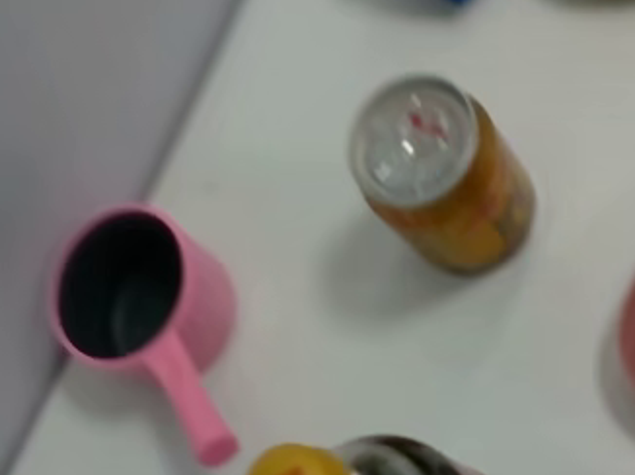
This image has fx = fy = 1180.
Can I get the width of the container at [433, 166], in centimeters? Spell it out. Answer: six centimetres
